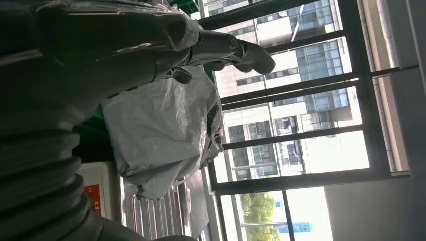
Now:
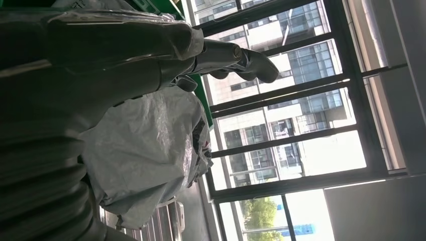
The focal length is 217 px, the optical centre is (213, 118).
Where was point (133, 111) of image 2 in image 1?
[156, 88]
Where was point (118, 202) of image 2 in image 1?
[138, 174]
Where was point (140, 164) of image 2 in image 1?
[161, 139]
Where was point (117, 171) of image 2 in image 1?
[139, 144]
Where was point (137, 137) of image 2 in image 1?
[159, 114]
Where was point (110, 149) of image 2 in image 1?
[134, 123]
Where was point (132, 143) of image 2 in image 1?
[154, 119]
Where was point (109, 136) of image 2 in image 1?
[133, 111]
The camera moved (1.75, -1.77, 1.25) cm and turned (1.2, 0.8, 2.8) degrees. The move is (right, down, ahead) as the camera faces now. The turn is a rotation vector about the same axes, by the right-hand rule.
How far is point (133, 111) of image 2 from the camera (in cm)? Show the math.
Match in image 1: (156, 88)
Lens distortion: small
With the camera's turn undone = (156, 88) rotated by (-1.2, -0.8, -2.8) degrees = (152, 95)
Parallax in x = 152 - 133 = 19 px
Pixels from centre = 152 - 213 = -61 px
Depth = (focal length * move right - pixels from centre * move ahead) / parallax = (217 * 1.75 - (-61) * 1.25) / 19 = (379.75 - (-76.25)) / 19 = 456 / 19 = 24.0 cm
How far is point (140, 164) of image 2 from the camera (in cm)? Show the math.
Match in image 1: (161, 139)
Lens distortion: small
With the camera's turn undone = (161, 139) rotated by (-1.2, -0.8, -2.8) degrees = (159, 146)
Parallax in x = 159 - 140 = 19 px
Pixels from centre = 159 - 213 = -54 px
Depth = (focal length * move right - pixels from centre * move ahead) / parallax = (217 * 1.75 - (-54) * 1.25) / 19 = (379.75 - (-67.5)) / 19 = 447.25 / 19 = 23.5 cm
